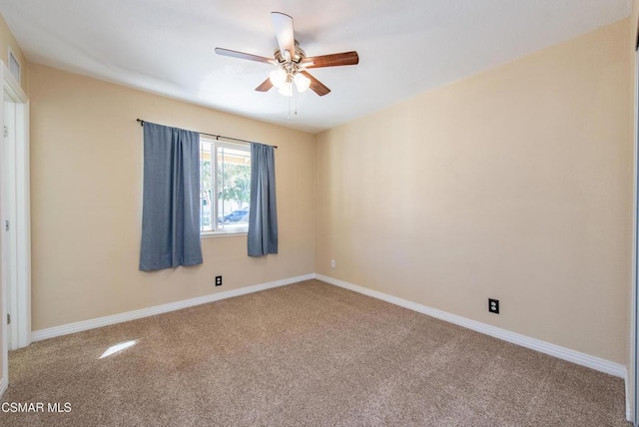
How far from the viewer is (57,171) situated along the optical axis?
8.25 feet

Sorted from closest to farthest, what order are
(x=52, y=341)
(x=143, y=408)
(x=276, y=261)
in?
(x=143, y=408)
(x=52, y=341)
(x=276, y=261)

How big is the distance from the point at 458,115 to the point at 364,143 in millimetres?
1275

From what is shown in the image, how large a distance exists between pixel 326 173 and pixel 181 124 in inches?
85.0

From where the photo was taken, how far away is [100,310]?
272 centimetres

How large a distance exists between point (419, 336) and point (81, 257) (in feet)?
11.0

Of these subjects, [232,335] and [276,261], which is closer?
[232,335]

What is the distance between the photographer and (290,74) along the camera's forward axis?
2061 mm

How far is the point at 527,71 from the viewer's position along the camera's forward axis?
2.29m

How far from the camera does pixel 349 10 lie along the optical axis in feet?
5.85

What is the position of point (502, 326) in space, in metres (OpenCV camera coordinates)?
(1.68, 1.04, 2.45)

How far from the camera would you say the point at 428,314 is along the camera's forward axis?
300cm

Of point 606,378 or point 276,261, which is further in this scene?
point 276,261

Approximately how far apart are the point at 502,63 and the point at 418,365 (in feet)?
8.83

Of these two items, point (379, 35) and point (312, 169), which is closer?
point (379, 35)

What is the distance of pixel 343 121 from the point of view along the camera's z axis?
3945 mm

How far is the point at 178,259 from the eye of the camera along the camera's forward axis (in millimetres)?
3197

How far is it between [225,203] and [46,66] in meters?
2.11

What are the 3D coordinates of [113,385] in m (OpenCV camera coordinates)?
(-1.40, 1.17, 1.82)

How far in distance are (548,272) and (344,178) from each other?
102 inches

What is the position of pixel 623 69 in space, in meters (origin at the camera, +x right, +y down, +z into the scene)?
(2.14, -1.02, 1.89)

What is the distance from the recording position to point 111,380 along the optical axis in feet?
6.14

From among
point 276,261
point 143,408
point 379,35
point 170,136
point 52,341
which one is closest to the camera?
point 143,408
